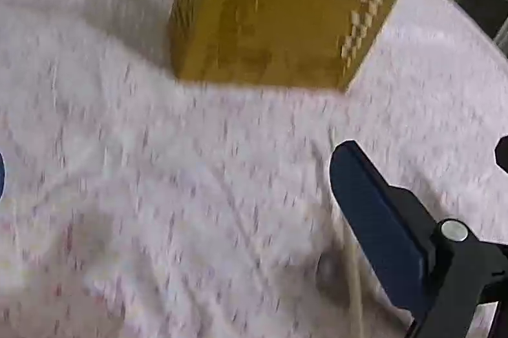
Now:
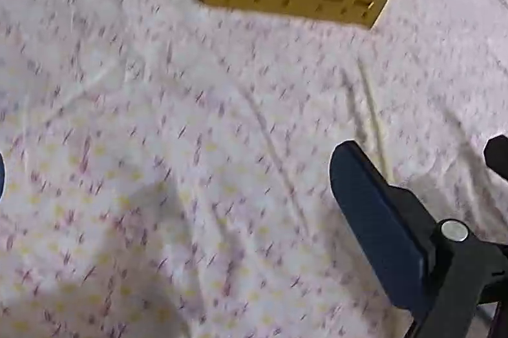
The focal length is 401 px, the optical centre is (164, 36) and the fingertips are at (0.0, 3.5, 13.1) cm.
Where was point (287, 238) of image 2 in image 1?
[252, 306]
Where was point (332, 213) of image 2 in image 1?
[294, 282]
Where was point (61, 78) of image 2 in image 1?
[45, 164]
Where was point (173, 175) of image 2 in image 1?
[148, 253]
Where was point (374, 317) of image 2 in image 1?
out of view
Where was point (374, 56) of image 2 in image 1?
[346, 122]
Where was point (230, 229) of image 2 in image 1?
[199, 300]
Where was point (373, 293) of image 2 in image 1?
out of view
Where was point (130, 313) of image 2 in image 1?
out of view
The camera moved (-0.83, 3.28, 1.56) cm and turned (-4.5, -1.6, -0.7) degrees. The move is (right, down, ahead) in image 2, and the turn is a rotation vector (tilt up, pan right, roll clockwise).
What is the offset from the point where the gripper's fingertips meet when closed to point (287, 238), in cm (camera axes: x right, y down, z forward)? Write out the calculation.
Same point in image 1: (252, 306)
Lens distortion: large, but it mostly cancels out here
With the camera's turn undone = (252, 306) rotated by (4.5, 1.6, 0.7) degrees = (256, 265)
Parallax in x = 256 − 287 = -31 px
Pixels from centre = 256 − 164 = 92 px
Depth = (focal length × move right − pixels from centre × move ahead) ÷ parallax = (401 × (-0.83) − 92 × 1.56) ÷ (-31) = (-332.83 − 143.52) ÷ (-31) = -476.35 ÷ (-31) = 15.4 cm
Right of the camera ≈ 5.4 cm
Down from the camera ≈ 9.0 cm
Offset = (right, down, depth) − fingertips = (5.4, 9.0, 15.4) − (0.0, 3.5, 13.1) = (5.4, 5.5, 2.3) cm
Between the fingers? no
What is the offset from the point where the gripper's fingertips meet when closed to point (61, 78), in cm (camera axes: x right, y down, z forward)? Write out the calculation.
Same point in image 1: (45, 164)
Lens distortion: too large to triangulate
Depth by eye ≈ 20.4 cm
Right of the camera ≈ -5.4 cm
Down from the camera ≈ 2.2 cm
Offset = (right, down, depth) − fingertips = (-5.4, 2.2, 20.4) − (0.0, 3.5, 13.1) = (-5.4, -1.3, 7.3) cm
Between the fingers? no
